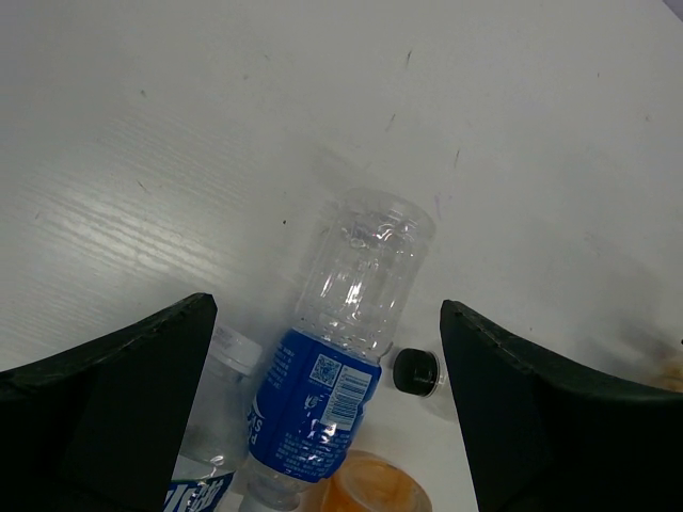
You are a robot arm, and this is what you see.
**Does the blue label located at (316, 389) measure wider than 70 millimetres? True or false?**
False

**Given the location of the white cap located at (233, 349), what camera-frame translation (left/right, up/down, forward/back) would bring the blue label located at (316, 389) to it? (Unit: millimeters) Positive means left and down and forward.**
[43, -22, -2]

